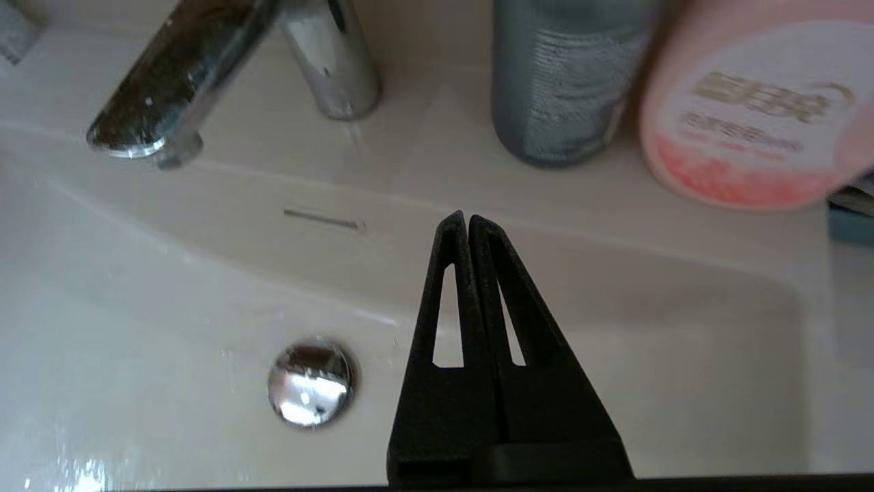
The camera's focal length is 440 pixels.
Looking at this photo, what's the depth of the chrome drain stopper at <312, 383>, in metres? 0.336
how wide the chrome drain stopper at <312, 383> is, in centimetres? 6.7
